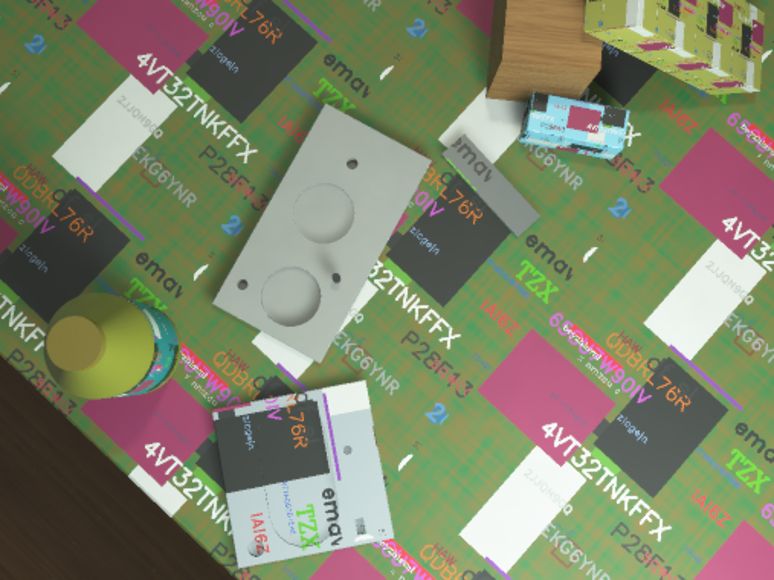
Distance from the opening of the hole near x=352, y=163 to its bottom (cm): 1.0
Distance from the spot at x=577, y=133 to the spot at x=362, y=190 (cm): 15.4
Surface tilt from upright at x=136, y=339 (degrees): 26
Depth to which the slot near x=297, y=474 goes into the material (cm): 0.3
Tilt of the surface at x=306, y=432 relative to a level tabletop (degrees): 0
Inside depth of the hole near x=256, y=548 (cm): 0.6
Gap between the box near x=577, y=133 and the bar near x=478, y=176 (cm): 2.6
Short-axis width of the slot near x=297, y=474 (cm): 4.7
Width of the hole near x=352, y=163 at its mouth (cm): 0.8
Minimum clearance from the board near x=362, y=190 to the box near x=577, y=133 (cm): 6.4
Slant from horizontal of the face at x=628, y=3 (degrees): 41
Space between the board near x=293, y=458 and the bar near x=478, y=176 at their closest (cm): 14.5
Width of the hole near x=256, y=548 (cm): 1.1
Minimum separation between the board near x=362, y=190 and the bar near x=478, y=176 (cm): 0.9
